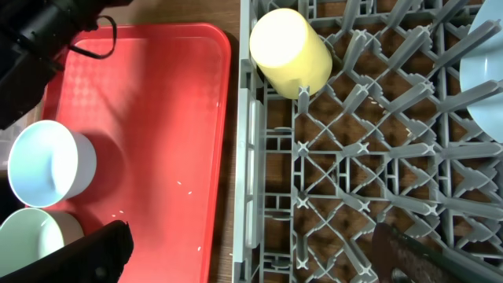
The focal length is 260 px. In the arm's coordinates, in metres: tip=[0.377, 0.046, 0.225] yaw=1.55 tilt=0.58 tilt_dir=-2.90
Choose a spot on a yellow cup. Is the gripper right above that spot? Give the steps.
Yellow cup: pixel (290, 49)
Where the gripper would land: (280, 192)
Error right in the image ≈ 0.016 m
Error up in the image ≈ 0.135 m
Image right, in the arm's axes = (cos(yaw), sin(yaw)) = (cos(1.55), sin(1.55)) = (0.021, 1.000)
Image up, in the arm's axes = (-sin(yaw), cos(yaw)) = (-1.000, 0.021)
Move = error right × image right + error up × image up = 0.016 × (0.021, 1.000) + 0.135 × (-1.000, 0.021) = (-0.135, 0.019) m
New position = tip + move = (0.377, 0.046) + (-0.135, 0.019) = (0.242, 0.065) m
Length of the move = √((-0.135)² + 0.019²) = 0.136 m
Lined up (within 0.02 m)? 0.136 ≥ 0.02, so no
